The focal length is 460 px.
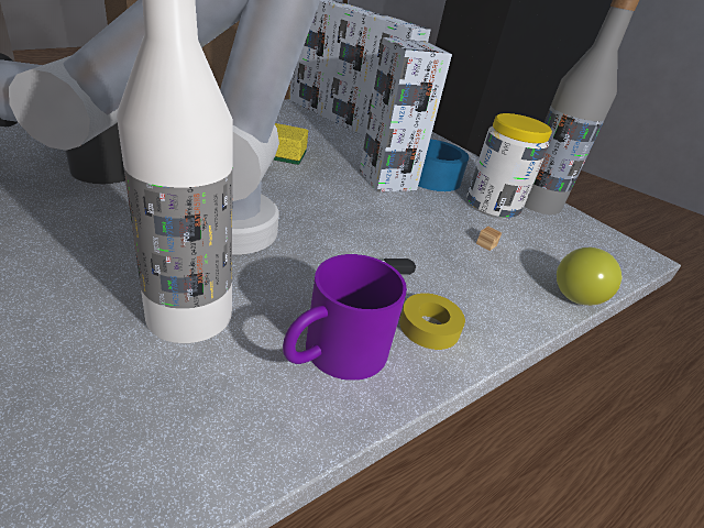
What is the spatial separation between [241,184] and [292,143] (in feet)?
0.89

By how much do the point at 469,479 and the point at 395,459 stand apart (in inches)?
6.60

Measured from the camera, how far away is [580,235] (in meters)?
0.68

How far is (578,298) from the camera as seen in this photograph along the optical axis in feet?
1.69

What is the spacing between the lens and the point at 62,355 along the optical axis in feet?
1.22

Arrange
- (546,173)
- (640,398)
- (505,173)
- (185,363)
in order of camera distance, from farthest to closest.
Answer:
1. (640,398)
2. (546,173)
3. (505,173)
4. (185,363)

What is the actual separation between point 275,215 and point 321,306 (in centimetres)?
20.2

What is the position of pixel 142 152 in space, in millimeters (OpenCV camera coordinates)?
(-137, -73, 302)

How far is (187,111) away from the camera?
0.29 meters

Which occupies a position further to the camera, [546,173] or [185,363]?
[546,173]

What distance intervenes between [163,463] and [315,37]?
810mm

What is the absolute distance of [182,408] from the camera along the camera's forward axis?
13.72 inches

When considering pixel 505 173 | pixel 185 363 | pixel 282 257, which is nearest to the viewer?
pixel 185 363

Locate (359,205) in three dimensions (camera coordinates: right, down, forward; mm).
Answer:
(10, -84, 656)

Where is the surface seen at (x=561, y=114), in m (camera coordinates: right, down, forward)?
(0.296, -0.211, 0.654)

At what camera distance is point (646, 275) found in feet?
2.03

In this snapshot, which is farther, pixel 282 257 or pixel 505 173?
pixel 505 173

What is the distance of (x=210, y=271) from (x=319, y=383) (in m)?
0.13

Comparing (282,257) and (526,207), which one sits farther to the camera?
(526,207)

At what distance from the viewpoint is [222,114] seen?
31.6 cm

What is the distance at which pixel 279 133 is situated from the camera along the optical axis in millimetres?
726

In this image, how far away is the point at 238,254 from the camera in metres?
0.51

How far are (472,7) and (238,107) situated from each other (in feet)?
4.80
